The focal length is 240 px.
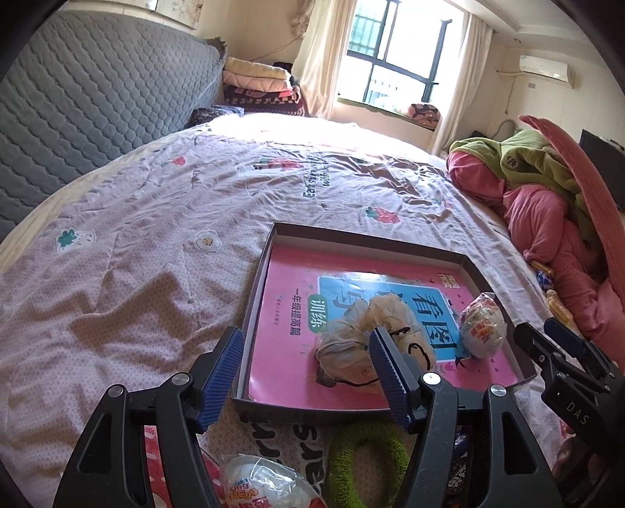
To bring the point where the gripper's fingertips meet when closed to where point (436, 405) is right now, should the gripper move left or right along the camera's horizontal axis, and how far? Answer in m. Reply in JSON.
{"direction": "right", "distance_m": 0.041}

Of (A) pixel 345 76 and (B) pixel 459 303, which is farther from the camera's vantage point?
(A) pixel 345 76

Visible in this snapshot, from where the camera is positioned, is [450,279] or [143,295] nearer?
[143,295]

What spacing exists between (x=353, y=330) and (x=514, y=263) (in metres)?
0.46

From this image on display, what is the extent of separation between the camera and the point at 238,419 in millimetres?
144

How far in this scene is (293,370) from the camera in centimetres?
17.9

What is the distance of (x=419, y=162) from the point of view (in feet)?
2.76

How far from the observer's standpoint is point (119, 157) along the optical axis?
1.676 feet

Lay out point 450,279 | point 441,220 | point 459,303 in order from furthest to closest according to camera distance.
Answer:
1. point 441,220
2. point 450,279
3. point 459,303

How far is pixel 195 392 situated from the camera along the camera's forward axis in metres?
0.07

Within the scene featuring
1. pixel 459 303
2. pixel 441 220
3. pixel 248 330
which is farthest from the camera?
pixel 441 220

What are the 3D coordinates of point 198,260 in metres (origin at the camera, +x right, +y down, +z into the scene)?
(-0.123, -0.008, 0.250)

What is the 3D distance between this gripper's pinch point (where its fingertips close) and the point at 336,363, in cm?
5.9

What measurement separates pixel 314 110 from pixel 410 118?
1.18 meters

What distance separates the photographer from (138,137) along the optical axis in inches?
23.23

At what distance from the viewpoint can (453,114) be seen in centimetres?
204.0

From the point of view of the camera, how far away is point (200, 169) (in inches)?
17.09

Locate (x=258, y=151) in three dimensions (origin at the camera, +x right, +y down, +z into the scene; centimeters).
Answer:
(-13.1, -30.4, 57.1)

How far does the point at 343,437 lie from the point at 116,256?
0.30 m

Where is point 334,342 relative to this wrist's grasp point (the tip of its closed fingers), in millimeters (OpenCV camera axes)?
(20, 23, 50)

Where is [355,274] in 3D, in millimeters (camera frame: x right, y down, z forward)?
(56, 8, 289)

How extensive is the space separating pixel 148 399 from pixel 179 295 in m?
0.16

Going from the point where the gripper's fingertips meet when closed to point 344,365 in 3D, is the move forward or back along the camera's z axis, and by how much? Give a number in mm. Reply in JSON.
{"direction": "forward", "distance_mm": 38}

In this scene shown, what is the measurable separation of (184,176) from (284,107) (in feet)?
4.88

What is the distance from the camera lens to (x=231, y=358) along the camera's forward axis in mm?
97

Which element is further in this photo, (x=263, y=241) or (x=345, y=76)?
(x=345, y=76)

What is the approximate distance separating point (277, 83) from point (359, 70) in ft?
6.36
